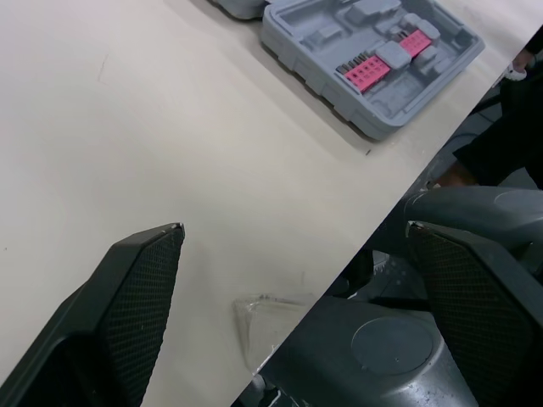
How far is the point at [271, 257] from me, looking through this camera? No need to be exact. -> ~0.16 m
Tell me how far it is between the point at [298, 221] and the point at [237, 171]. No need to be exact. -> ~0.04 m
is the point at [218, 138] more distant from the lens than the point at [122, 281] -> yes
How much farther from the camera is the point at [298, 221] than the point at [501, 305]? No need to be exact. -> ~0.11 m
Determine whether the point at [237, 171] is located at a distance greater than 0.3 m from the camera. -> no
Calculate the distance from the point at [308, 278] to the point at [122, 281]. No need to be exact. -> ~0.11 m
Say the depth of the point at [308, 278]. No need to be exact. -> ~0.16 m
how far is it the point at [218, 138] to the point at [501, 305]
No need to be exact. -> ~0.15 m
